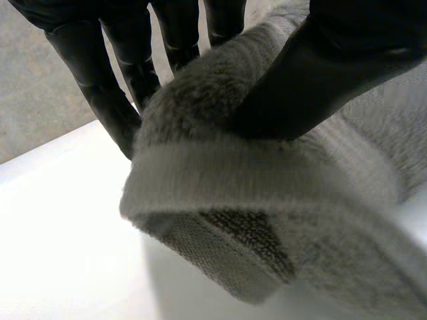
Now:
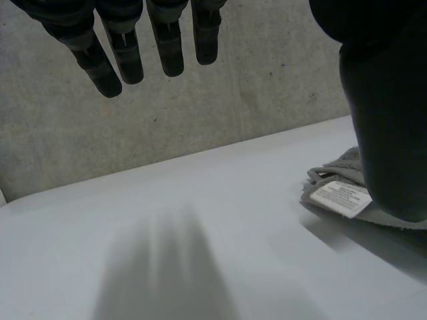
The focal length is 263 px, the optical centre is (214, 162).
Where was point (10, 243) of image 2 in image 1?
out of view
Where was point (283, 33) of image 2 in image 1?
out of view
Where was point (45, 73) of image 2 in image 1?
out of view
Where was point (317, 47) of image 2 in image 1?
out of view
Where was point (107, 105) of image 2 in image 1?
[38, 63]
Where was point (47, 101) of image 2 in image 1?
out of view
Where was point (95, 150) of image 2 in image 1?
[42, 113]
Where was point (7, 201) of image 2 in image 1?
out of view
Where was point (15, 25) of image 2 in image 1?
out of view
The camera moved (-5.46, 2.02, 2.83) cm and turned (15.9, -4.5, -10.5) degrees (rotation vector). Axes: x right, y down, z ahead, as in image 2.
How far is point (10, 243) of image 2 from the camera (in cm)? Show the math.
Match in image 1: out of view, so can't triangulate
Depth ≈ 33.1 cm
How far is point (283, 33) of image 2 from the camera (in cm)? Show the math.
Match in image 1: out of view, so can't triangulate
Depth ≈ 64.7 cm
